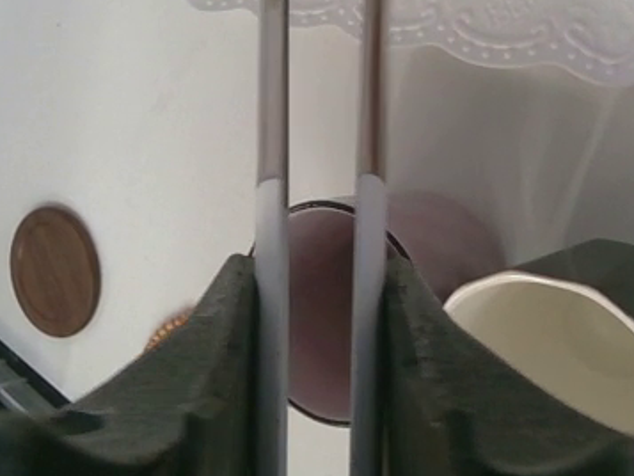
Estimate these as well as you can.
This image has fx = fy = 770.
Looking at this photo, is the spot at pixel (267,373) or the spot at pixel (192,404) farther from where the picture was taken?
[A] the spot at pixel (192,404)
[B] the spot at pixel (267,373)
[B]
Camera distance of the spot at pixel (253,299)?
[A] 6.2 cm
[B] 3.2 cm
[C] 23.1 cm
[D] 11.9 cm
[D]
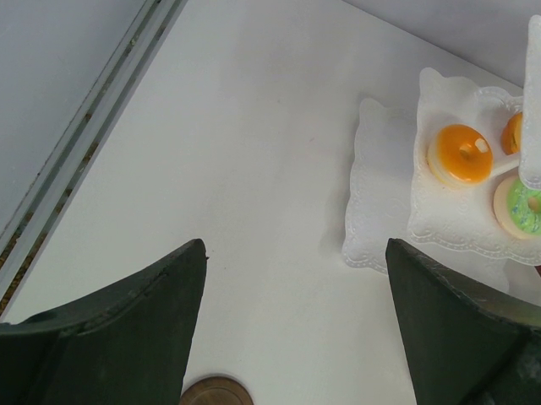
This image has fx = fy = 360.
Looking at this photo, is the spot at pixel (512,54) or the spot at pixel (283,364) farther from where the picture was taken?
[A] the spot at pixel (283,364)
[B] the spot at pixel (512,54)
[B]
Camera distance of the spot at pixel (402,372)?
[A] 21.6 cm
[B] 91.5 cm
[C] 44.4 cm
[C]
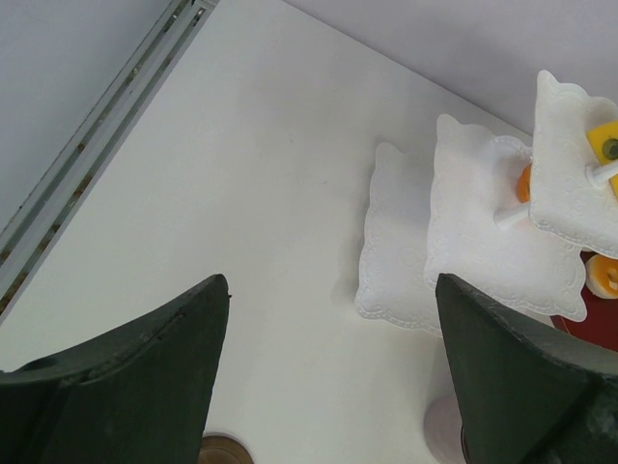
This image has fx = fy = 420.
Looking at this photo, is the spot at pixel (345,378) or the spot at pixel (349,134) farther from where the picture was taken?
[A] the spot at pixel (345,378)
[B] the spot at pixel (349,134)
[B]
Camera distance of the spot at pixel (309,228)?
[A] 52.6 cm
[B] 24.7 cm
[A]
